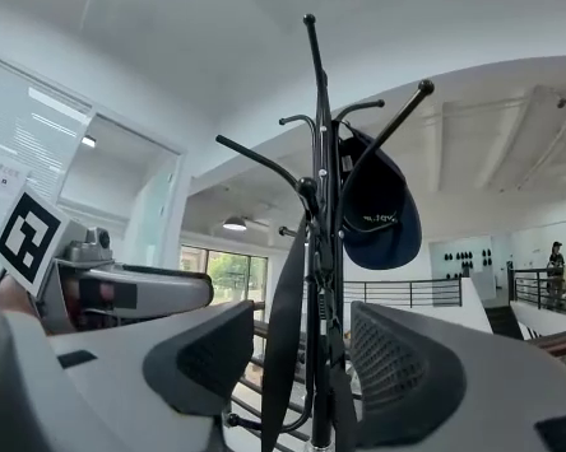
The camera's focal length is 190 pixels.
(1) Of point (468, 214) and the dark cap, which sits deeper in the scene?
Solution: Point (468, 214)
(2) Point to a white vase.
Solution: I can't answer that: there isn't a white vase in the photo.
